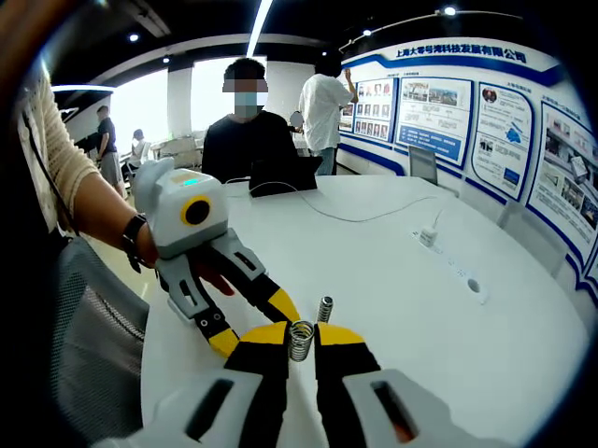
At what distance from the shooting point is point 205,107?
322.1 centimetres

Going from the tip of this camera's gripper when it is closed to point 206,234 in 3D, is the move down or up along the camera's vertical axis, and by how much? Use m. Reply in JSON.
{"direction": "up", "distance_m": 0.058}

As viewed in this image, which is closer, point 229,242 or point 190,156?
point 229,242

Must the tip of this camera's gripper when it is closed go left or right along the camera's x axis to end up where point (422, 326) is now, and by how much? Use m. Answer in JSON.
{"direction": "right", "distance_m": 0.176}

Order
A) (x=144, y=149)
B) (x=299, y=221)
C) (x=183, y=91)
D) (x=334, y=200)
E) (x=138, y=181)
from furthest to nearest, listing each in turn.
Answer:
(x=183, y=91), (x=144, y=149), (x=334, y=200), (x=299, y=221), (x=138, y=181)

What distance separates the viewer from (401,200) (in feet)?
2.117

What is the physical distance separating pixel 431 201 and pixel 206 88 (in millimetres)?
4489

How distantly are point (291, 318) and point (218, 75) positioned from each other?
4686 mm

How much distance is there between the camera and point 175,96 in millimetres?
2813

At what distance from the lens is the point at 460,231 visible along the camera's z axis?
482mm

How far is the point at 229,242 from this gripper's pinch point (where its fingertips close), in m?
0.111

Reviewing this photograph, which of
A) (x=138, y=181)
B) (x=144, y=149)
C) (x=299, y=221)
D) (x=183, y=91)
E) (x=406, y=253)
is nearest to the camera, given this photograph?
(x=138, y=181)

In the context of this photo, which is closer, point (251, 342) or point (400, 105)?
point (251, 342)

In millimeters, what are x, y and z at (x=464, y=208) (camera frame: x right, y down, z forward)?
(730, -101, 662)

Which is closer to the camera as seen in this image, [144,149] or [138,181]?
[138,181]

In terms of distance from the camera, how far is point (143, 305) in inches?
8.74

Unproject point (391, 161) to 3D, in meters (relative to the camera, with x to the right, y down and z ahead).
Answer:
(1.314, -1.017, 2.566)

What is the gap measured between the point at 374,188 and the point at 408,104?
2.228 metres

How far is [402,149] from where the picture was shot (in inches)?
91.14

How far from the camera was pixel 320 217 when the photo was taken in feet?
1.645

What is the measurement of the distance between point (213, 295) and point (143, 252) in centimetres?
13.5

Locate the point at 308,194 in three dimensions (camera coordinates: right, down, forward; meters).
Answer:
(0.020, -0.117, 0.628)

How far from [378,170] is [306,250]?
9.724 ft

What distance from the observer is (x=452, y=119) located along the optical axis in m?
1.410

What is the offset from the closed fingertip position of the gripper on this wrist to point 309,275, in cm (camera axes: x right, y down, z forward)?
(0.8, 1.3, 19.8)

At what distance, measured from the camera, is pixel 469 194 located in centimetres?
148.6

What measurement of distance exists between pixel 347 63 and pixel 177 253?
174.15 inches
